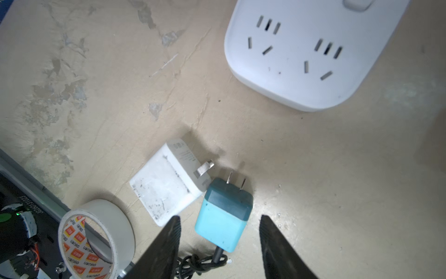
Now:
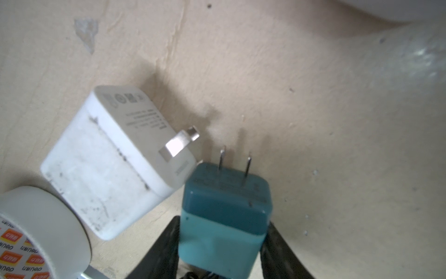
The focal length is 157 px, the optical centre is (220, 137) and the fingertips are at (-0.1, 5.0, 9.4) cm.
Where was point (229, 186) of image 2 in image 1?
[231, 191]
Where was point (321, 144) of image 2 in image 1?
[281, 168]
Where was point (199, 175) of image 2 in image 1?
[216, 182]
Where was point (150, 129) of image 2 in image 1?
[188, 161]
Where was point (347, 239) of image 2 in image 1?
[305, 229]
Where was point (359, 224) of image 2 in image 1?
[310, 218]
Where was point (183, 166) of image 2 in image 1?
[205, 181]
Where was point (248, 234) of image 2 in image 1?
[238, 219]
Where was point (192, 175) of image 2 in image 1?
[210, 185]
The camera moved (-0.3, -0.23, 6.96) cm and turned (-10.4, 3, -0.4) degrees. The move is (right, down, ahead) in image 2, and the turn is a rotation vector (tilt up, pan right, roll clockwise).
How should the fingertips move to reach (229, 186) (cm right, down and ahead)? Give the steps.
Match in image 1: (231, 191)
Lens distortion: small, but non-square pixels can throw off triangulation
Depth by eye ≈ 7.5 cm
Right of the camera ≈ 0.4 cm
Down from the camera ≈ 2.2 cm
Offset = (right, down, depth) - fingertips = (0.4, 2.2, 7.5) - (-0.1, 5.0, 9.4) = (0.5, -2.8, -1.9) cm
Would closing now pinch that exact spot? no
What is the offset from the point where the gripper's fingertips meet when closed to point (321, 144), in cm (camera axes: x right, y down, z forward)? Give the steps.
Match in image 1: (281, 168)
Lens distortion: small
Corrected for the turn = (281, 168) rotated by (10.4, -3, 0.4) degrees = (271, 139)
Disparity in x = 271 - 321 = -50 px
Pixels from centre = 271 - 220 = 51 px
Depth = (focal length · move right - pixels from centre · move ahead) / disparity = (157 · (-0.3) - 51 · 6.96) / (-50) = (-47.1 - 354.96) / (-50) = -402.06 / (-50) = 8.0 cm
Right of the camera = (x - centre x) · depth / focal length = (321 - 220) · 8.0 / 157 = 5.1 cm
Down from the camera = (y - centre y) · depth / focal length = (144 - 137) · 8.0 / 157 = 0.4 cm
Offset = (right, down, depth) - fingertips = (5.1, 0.4, 8.0) - (-0.1, 5.0, 9.4) = (5.2, -4.6, -1.4) cm
Would closing now pinch that exact spot? no
